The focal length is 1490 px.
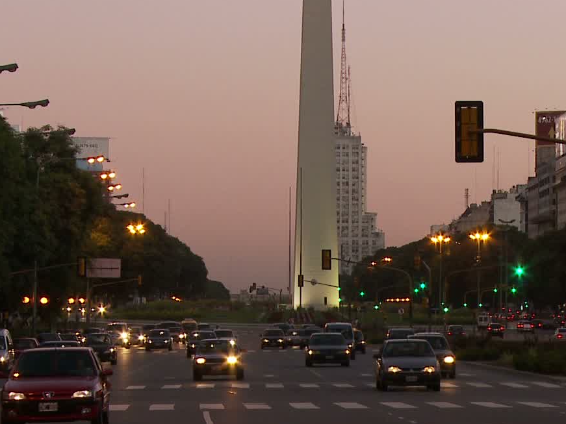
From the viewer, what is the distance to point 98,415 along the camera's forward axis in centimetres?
2636

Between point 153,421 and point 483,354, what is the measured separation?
3728 cm

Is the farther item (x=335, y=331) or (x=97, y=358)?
(x=335, y=331)

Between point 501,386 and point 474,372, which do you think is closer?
point 501,386

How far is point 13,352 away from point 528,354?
1981 cm

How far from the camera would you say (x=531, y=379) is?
5024 centimetres

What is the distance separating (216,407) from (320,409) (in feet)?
8.31

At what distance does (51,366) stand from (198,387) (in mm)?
18084

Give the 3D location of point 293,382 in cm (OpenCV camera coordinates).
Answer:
(34, 546, 4810)

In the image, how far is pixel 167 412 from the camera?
106ft

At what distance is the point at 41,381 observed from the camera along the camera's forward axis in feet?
86.7

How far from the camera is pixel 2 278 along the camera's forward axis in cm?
7981

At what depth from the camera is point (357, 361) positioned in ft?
238

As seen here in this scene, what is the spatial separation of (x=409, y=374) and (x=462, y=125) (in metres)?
13.5

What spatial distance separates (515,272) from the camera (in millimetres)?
77557

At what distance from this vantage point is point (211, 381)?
49386mm

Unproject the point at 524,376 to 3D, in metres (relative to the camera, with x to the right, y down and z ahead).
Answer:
(8.52, 5.80, 52.40)

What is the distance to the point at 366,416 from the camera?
3054cm

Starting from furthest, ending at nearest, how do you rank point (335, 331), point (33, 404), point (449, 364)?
point (335, 331)
point (449, 364)
point (33, 404)

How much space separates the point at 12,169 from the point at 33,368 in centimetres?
5078

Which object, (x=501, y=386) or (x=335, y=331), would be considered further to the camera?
(x=335, y=331)

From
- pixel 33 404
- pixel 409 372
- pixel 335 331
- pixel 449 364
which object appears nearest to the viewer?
pixel 33 404

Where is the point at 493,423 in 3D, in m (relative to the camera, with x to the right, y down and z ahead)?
(3.98, 3.99, 28.14)
